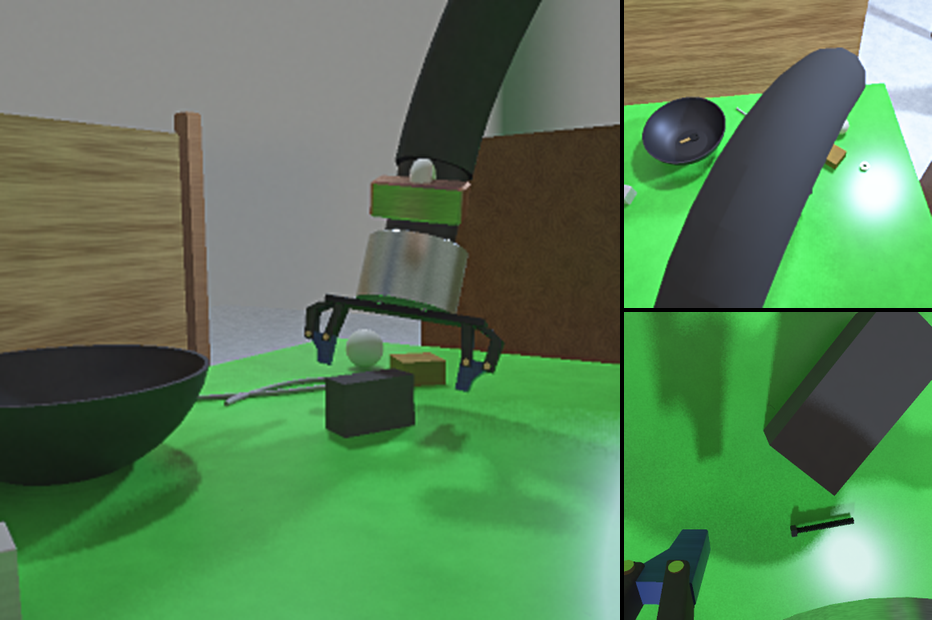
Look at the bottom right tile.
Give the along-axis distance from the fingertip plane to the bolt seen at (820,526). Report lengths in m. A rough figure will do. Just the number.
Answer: 0.02
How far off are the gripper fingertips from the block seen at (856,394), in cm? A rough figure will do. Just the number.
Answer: 5
